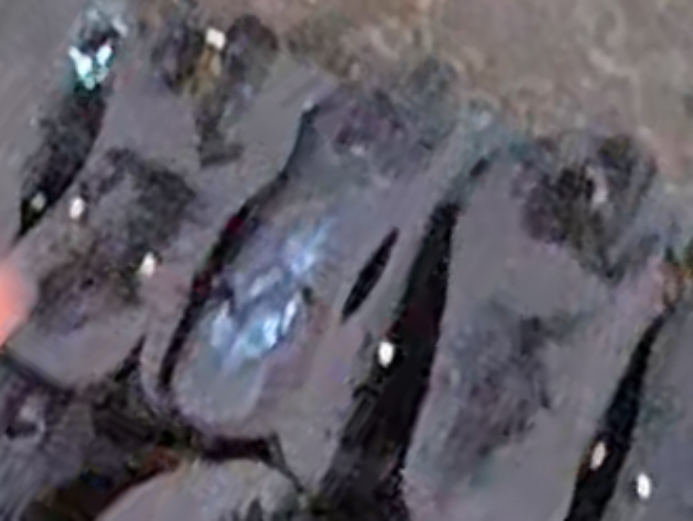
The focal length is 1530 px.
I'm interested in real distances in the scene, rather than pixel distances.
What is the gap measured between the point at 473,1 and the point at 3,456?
462 millimetres

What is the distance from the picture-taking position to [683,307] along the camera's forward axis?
0.739 meters

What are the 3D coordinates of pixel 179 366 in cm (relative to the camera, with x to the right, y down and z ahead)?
(-7.7, 4.9, 70.2)

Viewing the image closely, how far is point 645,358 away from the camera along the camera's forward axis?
0.721 m

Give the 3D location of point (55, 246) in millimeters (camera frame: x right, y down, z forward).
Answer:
(-135, -7, 705)

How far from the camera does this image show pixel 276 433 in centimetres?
68.2

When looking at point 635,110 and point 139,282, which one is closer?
point 139,282

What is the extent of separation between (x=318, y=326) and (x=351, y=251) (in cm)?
4.6

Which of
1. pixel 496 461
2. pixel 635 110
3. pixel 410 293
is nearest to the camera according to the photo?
pixel 496 461

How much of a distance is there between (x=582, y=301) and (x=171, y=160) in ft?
0.679

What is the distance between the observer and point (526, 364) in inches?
27.31

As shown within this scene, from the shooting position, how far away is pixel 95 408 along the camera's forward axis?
68.7cm

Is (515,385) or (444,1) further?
(444,1)

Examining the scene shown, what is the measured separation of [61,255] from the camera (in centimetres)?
70.5

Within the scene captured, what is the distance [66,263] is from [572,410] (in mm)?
239

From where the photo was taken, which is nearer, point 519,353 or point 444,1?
point 519,353

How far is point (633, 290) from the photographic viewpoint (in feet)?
2.390

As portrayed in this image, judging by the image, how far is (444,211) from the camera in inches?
29.97

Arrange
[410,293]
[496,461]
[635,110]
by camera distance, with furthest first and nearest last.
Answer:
[635,110]
[410,293]
[496,461]

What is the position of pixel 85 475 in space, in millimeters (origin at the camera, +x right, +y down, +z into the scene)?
(-117, 96, 676)

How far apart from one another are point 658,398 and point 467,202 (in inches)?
5.19

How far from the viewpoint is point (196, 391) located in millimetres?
687

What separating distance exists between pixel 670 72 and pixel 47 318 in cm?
44.8
